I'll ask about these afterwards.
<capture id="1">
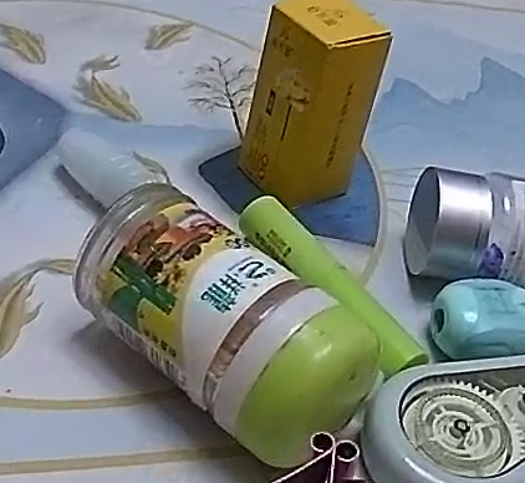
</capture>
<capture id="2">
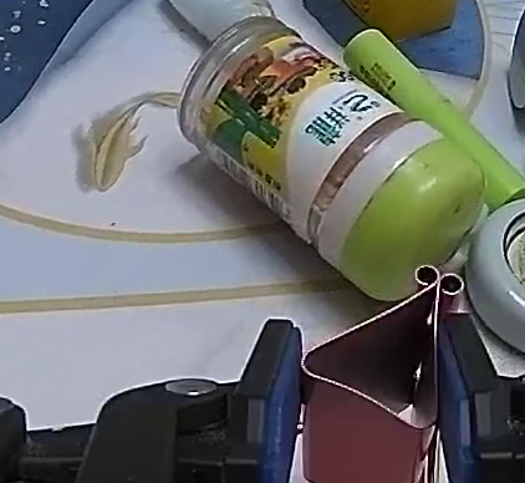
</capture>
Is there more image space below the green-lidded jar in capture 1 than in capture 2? no
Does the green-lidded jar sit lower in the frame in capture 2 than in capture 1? no
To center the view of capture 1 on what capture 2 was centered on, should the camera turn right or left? left
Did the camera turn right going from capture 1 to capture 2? no
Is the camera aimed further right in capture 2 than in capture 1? no
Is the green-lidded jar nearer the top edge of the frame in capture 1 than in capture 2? no
